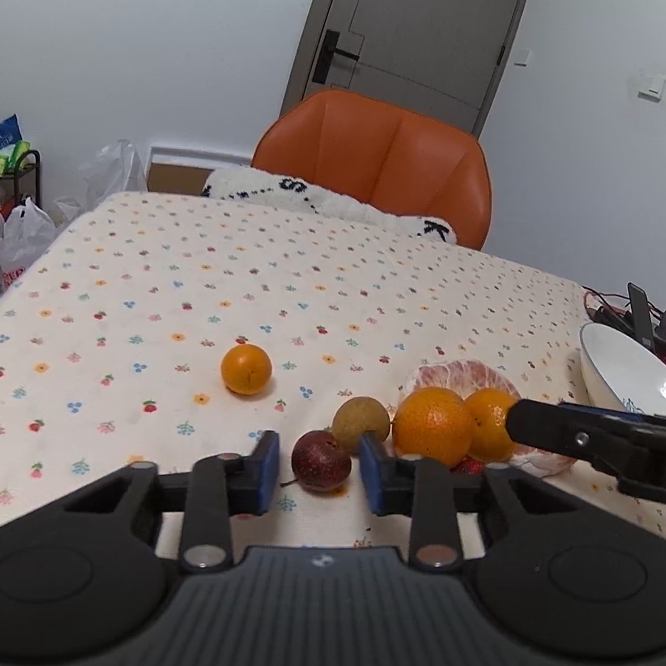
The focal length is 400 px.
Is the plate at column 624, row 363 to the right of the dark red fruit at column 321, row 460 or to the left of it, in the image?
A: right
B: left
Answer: A
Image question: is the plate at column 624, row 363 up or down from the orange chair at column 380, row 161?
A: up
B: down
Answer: B
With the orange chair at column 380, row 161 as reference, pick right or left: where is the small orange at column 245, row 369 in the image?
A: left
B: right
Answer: A
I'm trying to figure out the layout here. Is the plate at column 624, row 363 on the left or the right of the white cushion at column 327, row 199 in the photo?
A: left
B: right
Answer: B
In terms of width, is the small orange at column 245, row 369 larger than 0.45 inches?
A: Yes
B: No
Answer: A
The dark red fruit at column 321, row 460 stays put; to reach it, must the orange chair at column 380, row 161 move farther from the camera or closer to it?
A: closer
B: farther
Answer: A
